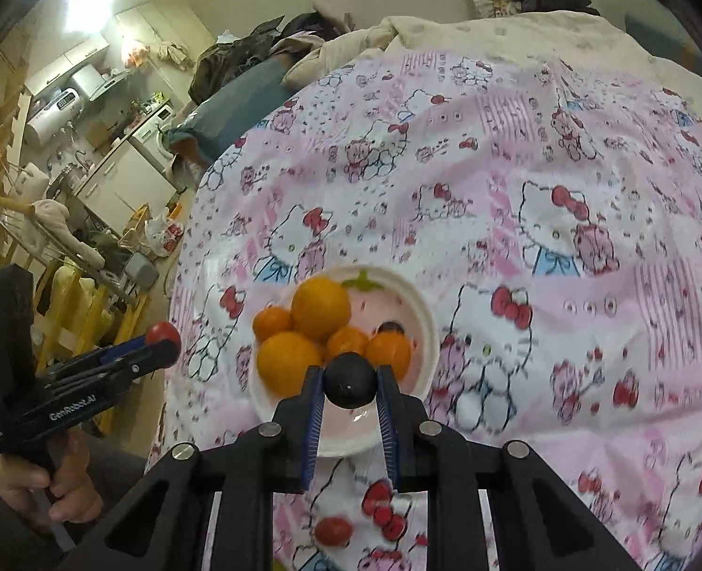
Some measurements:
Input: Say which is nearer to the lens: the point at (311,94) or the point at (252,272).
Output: The point at (252,272) is in front.
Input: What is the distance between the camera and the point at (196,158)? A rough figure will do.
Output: Depth: 46 cm.
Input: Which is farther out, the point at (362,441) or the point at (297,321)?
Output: It would be the point at (297,321).
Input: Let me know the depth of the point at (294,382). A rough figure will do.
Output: Somewhere near 25 cm.
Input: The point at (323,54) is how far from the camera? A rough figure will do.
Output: Close to 65 cm.
